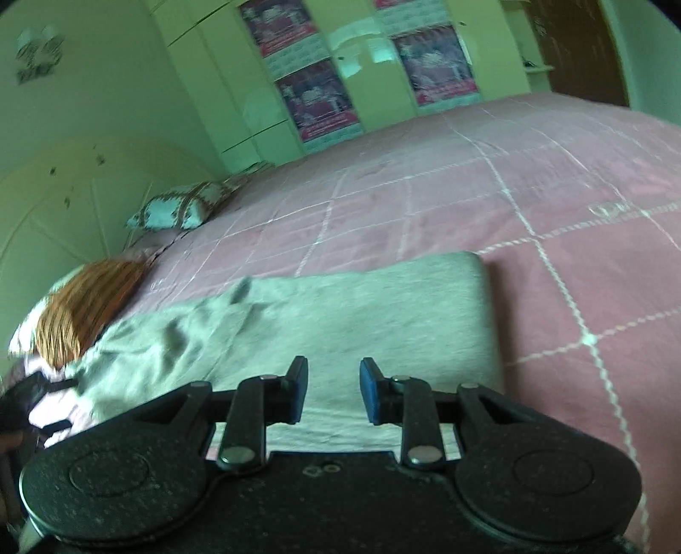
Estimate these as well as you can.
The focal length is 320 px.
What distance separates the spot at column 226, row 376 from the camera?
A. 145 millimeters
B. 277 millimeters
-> B
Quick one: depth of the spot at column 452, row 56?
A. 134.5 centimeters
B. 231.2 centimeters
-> A
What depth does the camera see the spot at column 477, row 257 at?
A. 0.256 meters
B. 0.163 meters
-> A
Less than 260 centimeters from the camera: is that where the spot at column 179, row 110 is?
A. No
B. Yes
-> B
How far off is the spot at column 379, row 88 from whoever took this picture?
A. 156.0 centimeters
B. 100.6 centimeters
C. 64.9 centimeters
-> A
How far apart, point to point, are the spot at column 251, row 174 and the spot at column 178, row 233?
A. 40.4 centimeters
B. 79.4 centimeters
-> B
